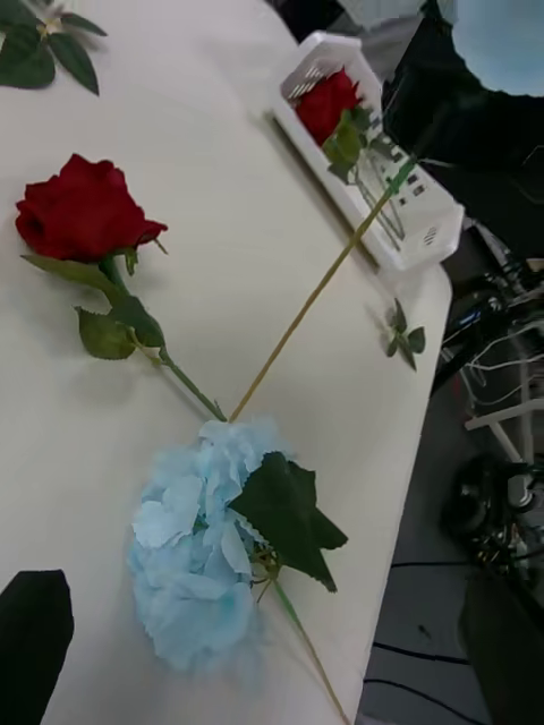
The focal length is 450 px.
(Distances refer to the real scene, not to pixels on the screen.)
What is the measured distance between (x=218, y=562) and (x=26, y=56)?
16.65 inches

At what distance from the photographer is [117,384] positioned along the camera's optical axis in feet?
1.024

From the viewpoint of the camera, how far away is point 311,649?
1.113 feet

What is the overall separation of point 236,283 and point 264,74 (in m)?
0.489

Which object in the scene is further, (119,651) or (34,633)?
(119,651)

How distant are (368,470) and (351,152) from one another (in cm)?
52.1

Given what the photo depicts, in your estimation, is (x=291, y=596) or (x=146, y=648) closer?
(x=146, y=648)

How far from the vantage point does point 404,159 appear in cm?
85.1

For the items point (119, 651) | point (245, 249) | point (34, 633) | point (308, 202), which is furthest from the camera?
point (308, 202)

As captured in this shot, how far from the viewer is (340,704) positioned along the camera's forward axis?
0.339m

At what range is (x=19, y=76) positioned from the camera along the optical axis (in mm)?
355

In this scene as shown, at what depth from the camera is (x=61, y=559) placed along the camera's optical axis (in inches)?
9.64

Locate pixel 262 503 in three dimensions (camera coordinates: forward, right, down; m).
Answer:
(0.241, -0.004, 0.077)

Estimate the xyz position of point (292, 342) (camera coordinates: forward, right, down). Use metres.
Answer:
(0.484, 0.025, -0.022)

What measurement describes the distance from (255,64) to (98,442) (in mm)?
703

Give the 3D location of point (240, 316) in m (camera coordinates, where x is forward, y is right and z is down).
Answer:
(0.439, -0.028, -0.046)

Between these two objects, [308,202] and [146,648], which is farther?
[308,202]

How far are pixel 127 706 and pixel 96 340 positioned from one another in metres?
0.218

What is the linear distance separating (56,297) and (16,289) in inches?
1.00

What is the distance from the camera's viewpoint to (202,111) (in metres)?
0.543

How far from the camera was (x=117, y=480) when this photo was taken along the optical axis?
11.21 inches

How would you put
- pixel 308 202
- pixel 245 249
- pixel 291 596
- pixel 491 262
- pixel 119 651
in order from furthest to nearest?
pixel 491 262 → pixel 308 202 → pixel 245 249 → pixel 291 596 → pixel 119 651

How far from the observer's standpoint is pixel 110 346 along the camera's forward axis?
0.313 m
